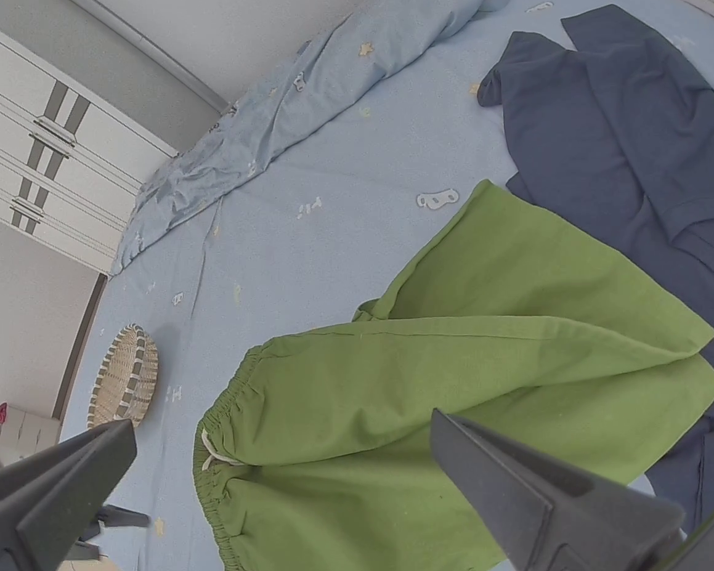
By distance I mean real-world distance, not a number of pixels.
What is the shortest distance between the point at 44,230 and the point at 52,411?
2017mm

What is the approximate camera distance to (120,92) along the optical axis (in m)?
0.99

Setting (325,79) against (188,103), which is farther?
(188,103)

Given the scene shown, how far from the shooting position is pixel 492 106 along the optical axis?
0.40m

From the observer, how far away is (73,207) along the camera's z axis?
1383mm

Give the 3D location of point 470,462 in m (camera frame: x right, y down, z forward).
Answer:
(0.032, 0.046, 0.079)

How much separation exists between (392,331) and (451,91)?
392mm

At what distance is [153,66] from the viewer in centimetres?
119.5

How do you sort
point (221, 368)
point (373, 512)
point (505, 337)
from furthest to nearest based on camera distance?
point (221, 368), point (373, 512), point (505, 337)

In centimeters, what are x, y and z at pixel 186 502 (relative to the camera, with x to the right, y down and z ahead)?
(-24.0, 34.4, 39.0)

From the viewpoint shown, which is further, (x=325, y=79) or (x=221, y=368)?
(x=325, y=79)

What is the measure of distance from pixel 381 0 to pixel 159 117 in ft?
3.79

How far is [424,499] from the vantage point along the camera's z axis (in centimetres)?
25.5

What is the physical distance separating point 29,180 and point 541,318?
225.8cm

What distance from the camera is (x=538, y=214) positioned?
0.30 meters

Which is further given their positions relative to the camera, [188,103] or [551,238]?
[188,103]

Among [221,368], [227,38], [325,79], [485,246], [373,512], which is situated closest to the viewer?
[373,512]

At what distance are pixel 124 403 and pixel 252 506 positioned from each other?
14.09 inches

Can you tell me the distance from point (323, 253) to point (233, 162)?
1.482 ft

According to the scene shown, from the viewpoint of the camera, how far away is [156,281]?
31.43 inches

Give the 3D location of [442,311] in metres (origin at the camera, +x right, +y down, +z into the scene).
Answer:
(0.086, 0.027, 0.326)

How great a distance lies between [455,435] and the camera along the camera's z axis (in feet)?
0.29

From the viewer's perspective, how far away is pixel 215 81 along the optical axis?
141.5 centimetres
